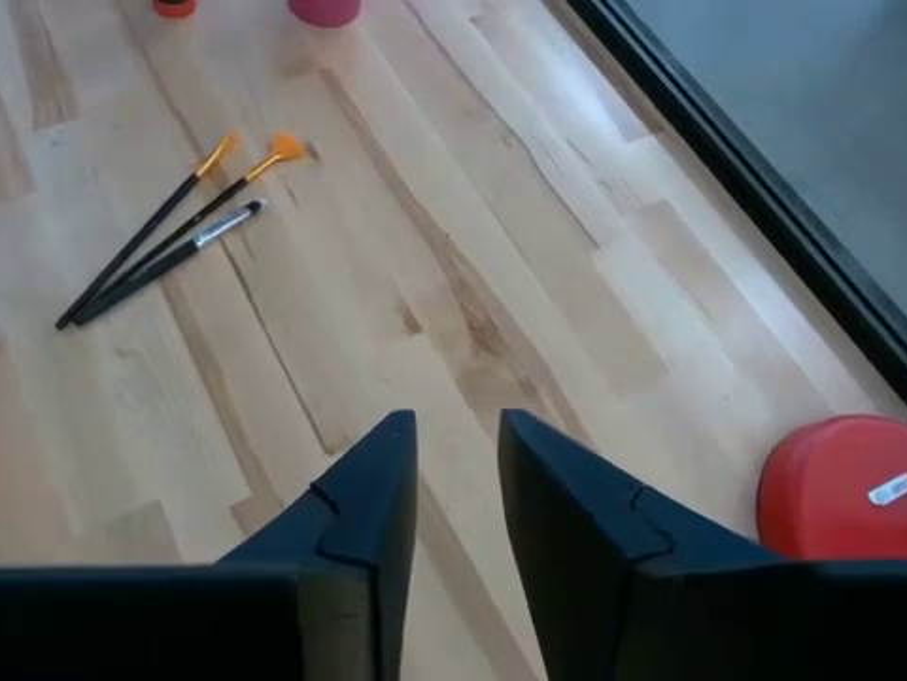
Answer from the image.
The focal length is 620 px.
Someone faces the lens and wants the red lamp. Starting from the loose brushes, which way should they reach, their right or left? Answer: Left.
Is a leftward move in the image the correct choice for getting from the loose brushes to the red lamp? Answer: No.
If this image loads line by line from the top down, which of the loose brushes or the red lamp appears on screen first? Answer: The loose brushes.
